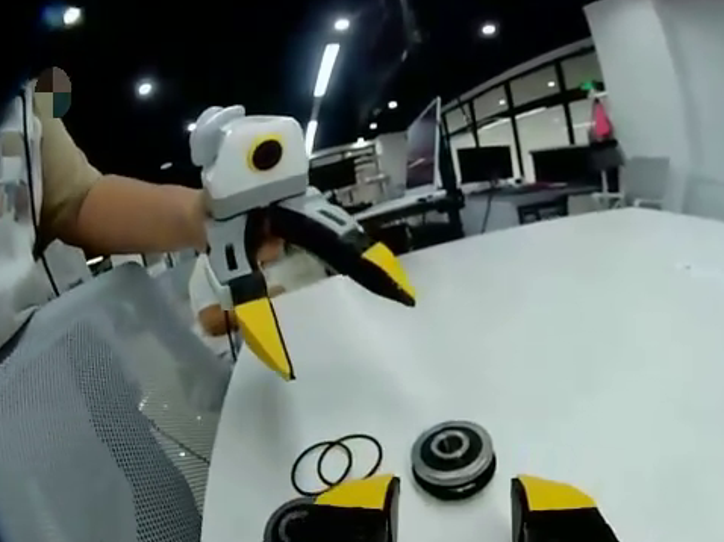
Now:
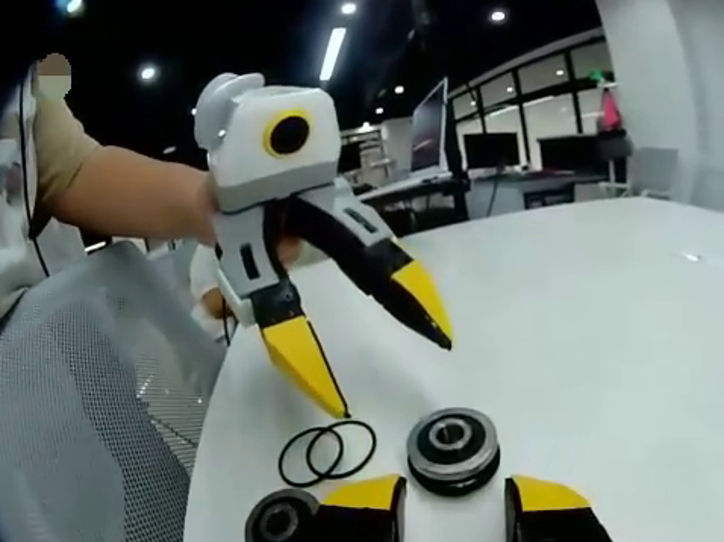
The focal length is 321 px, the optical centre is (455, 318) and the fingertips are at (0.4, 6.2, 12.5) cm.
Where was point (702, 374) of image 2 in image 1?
[690, 380]
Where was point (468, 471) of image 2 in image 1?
[467, 477]
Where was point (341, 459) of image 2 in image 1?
[350, 470]
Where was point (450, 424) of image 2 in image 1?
[450, 436]
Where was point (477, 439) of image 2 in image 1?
[475, 448]
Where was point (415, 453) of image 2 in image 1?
[419, 462]
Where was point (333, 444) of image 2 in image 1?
[343, 456]
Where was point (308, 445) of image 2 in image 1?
[318, 458]
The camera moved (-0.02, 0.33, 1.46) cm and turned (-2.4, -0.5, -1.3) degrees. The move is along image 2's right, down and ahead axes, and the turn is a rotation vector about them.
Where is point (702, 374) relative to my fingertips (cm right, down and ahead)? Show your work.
Same point in image 1: (690, 380)
Lens distortion: too large to triangulate
Estimated depth ≈ 16.5 cm
Right of the camera ≈ 16.4 cm
Down from the camera ≈ 3.7 cm
Offset = (right, down, depth) − fingertips = (16.4, 3.7, 16.5) − (0.4, 6.2, 12.5) = (16.0, -2.5, 4.0) cm
Between the fingers? no
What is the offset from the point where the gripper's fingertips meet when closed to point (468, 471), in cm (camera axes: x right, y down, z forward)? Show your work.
Same point in image 1: (467, 477)
Lens distortion: too large to triangulate
Estimated depth ≈ 12.3 cm
Right of the camera ≈ 0.5 cm
Down from the camera ≈ 6.4 cm
Offset = (right, down, depth) − fingertips = (0.5, 6.4, 12.3) − (0.4, 6.2, 12.5) = (0.1, 0.2, -0.2) cm
Between the fingers? yes
